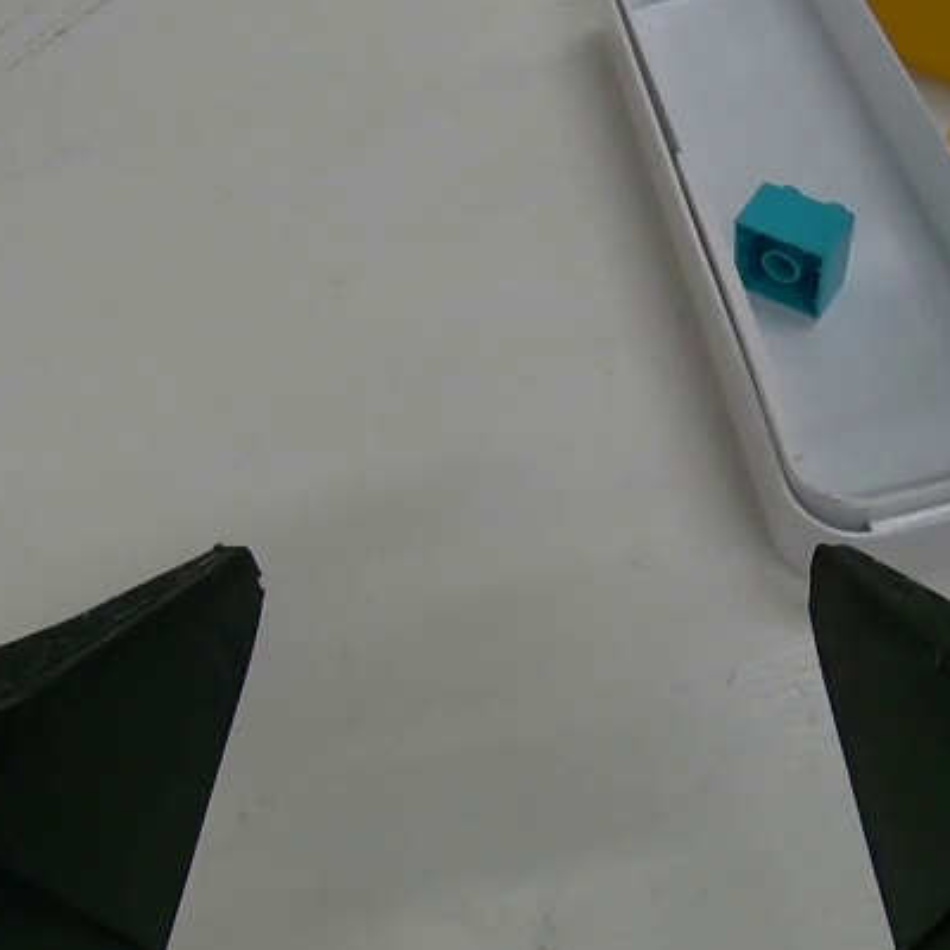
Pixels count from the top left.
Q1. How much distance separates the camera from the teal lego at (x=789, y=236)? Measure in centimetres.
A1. Depth: 28.1 cm.

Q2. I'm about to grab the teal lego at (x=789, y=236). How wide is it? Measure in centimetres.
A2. Around 3.7 cm across.

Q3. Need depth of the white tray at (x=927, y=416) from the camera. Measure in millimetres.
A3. Somewhere near 280 mm.

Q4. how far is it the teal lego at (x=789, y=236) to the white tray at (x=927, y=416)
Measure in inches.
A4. Just about 2.7 in.

